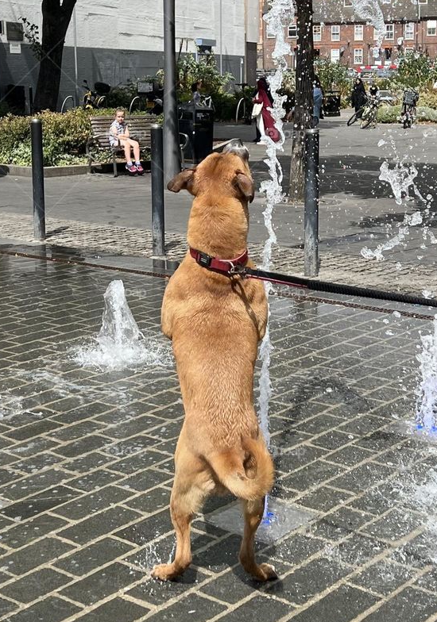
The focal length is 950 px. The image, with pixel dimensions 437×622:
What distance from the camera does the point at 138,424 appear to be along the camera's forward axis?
5.39 metres

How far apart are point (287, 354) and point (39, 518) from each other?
2813mm

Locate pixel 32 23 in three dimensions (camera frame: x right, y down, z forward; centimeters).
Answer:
(-583, -900, 2933)

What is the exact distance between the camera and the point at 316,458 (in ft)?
15.9

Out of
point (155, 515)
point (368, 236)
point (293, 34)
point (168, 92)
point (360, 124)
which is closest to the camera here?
point (155, 515)

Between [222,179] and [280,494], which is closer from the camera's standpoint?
[222,179]

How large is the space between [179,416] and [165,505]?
45.0 inches

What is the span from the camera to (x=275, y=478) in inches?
181

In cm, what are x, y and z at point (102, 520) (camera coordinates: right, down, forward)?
(-50, 91, 422)

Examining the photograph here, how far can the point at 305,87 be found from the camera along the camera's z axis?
12.6 metres

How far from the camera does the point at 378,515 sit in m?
4.24

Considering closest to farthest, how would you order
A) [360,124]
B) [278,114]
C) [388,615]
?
[388,615] → [278,114] → [360,124]

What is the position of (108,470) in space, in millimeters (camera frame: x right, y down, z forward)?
(-541, 782, 4762)

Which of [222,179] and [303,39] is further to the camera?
[303,39]

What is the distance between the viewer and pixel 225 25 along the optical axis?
1706 inches

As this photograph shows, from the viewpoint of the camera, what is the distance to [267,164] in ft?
66.2

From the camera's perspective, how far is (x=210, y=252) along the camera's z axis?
3724 millimetres

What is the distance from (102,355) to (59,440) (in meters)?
1.61

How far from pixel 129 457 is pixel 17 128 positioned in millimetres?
16533

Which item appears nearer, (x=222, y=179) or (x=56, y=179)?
(x=222, y=179)

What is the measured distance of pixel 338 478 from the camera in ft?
15.2

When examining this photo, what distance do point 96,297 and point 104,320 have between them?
962mm

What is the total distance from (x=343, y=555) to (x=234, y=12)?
140ft
